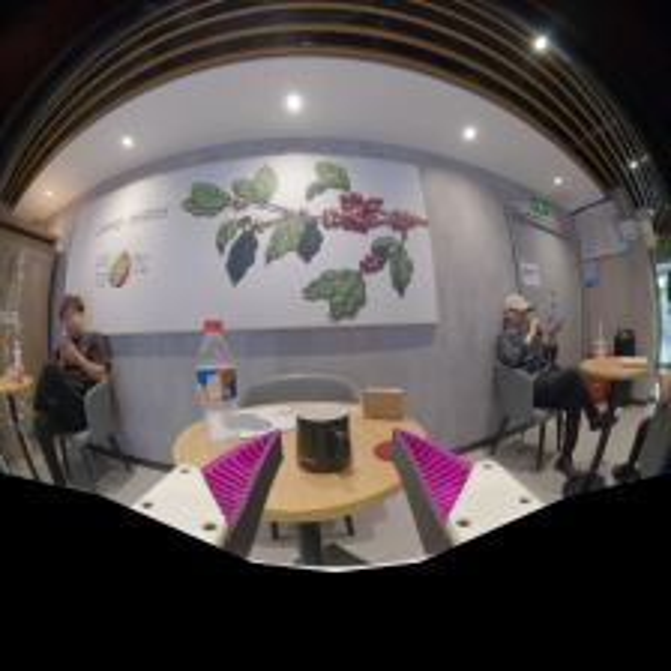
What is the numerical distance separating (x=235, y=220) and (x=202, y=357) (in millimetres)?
1426

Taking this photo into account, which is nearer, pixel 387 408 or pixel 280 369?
pixel 387 408

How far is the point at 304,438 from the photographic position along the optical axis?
38.9cm

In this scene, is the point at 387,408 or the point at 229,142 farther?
the point at 229,142

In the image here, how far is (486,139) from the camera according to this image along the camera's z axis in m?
1.400

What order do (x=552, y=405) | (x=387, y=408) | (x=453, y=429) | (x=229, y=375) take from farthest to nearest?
(x=453, y=429) → (x=552, y=405) → (x=387, y=408) → (x=229, y=375)

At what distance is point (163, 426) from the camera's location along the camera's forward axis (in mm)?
1443

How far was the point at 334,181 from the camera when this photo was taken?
5.151 ft

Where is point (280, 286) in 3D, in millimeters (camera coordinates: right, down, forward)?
(-331, -287, 1522)

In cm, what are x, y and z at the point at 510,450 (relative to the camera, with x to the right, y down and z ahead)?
(142.3, 94.8, 161.0)

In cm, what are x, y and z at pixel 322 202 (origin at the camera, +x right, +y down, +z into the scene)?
(-8.9, -86.0, 155.6)

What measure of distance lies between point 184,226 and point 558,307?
3452 millimetres

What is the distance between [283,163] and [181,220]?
80.3 centimetres

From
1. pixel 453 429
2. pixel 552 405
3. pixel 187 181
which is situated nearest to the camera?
pixel 552 405

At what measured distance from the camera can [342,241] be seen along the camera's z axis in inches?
62.06

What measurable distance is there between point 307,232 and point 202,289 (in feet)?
2.434

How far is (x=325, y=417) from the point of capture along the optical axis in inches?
15.35

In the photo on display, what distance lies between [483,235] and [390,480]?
6.963ft

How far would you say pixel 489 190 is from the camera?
183.4 centimetres

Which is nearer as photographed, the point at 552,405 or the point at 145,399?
the point at 552,405

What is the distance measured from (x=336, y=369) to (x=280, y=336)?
401 millimetres

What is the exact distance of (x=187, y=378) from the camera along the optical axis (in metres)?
1.475

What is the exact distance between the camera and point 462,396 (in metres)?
1.760
